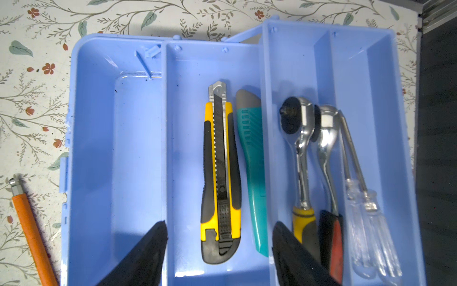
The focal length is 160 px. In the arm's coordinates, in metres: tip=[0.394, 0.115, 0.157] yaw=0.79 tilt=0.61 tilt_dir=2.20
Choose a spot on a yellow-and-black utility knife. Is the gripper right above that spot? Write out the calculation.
Yellow-and-black utility knife: at (221, 201)
Spot straight below the gripper: (212, 205)
Gap right in the picture ≈ 0.008 m
Gap up in the picture ≈ 0.003 m
Picture right, in the arm's axes = (cos(yaw), sin(yaw)) = (cos(0.79), sin(0.79)) = (0.704, 0.710)
Picture up, in the arm's axes = (-sin(yaw), cos(yaw)) = (-0.710, 0.704)
Move = gap right × picture right + gap up × picture up = 0.008 × (0.704, 0.710) + 0.003 × (-0.710, 0.704) = (0.004, 0.008) m
Goal = tip + move = (0.394, 0.115) + (0.004, 0.008) = (0.398, 0.123) m
Distance to move = √(0.004² + 0.008²) = 0.009 m
Lined up (within 0.02 m)? 0.009 < 0.02, so yes
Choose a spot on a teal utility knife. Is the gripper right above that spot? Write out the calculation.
Teal utility knife: at (248, 101)
Spot straight below the gripper: (212, 205)
Gap right in the picture ≈ 0.037 m
Gap up in the picture ≈ 0.095 m
Picture right, in the arm's axes = (cos(yaw), sin(yaw)) = (cos(0.79), sin(0.79)) = (0.704, 0.710)
Picture up, in the arm's axes = (-sin(yaw), cos(yaw)) = (-0.710, 0.704)
Move = gap right × picture right + gap up × picture up = 0.037 × (0.704, 0.710) + 0.095 × (-0.710, 0.704) = (-0.041, 0.093) m
Goal = tip + move = (0.394, 0.115) + (-0.041, 0.093) = (0.353, 0.208) m
Distance to move = √((-0.041)² + 0.093²) = 0.102 m
Lined up (within 0.02 m)? 0.102 ≥ 0.02, so no
